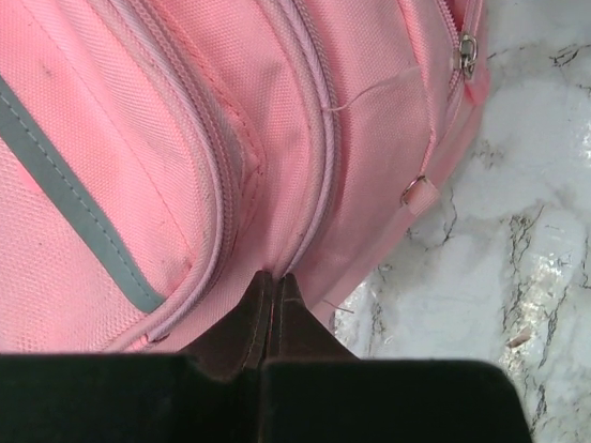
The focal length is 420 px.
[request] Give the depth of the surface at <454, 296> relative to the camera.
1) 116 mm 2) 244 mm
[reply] 2
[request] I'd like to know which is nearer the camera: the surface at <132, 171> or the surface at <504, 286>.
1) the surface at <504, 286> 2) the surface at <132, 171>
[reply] 2
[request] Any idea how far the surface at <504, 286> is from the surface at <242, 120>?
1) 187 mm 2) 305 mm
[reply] 1
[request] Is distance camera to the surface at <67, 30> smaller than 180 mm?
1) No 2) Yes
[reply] 2
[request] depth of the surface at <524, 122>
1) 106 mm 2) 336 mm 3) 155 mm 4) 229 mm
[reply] 4
